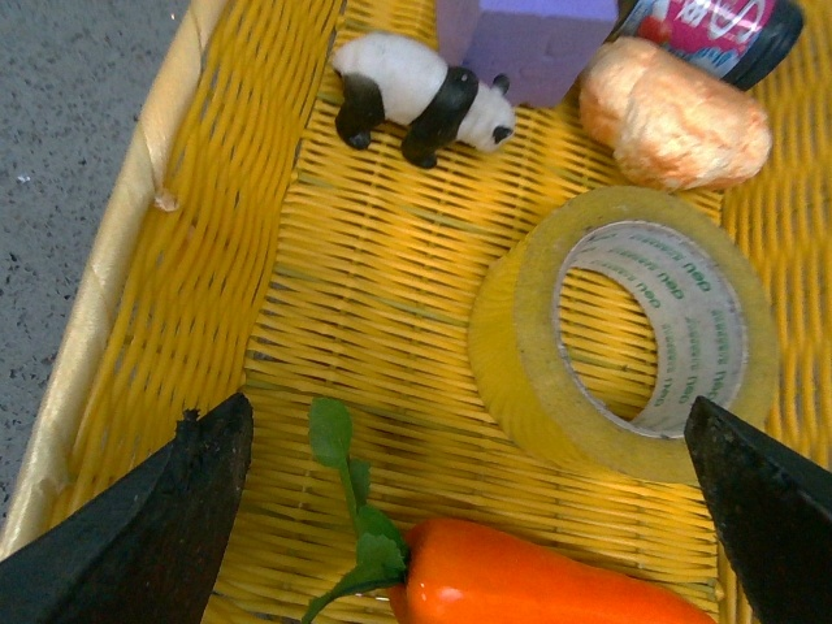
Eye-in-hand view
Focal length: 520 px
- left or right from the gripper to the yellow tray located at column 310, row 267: left
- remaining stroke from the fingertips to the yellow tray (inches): 5
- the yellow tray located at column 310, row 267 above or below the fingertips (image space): above
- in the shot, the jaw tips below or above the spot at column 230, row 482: above
